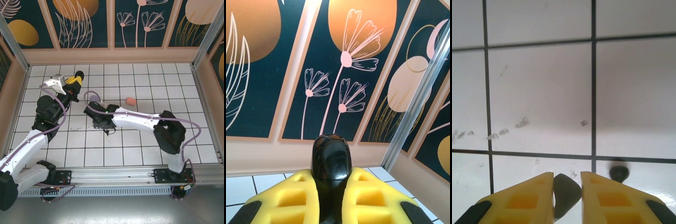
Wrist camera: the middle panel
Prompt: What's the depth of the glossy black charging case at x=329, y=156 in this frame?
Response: Looks like 0.086 m.

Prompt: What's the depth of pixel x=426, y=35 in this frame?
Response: Looks like 0.743 m.

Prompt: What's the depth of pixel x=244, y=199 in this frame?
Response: Looks like 0.453 m.

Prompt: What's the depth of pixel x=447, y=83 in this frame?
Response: Looks like 0.785 m.

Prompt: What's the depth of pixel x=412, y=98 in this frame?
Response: Looks like 0.865 m.

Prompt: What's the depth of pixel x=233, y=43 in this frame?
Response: Looks like 0.412 m.

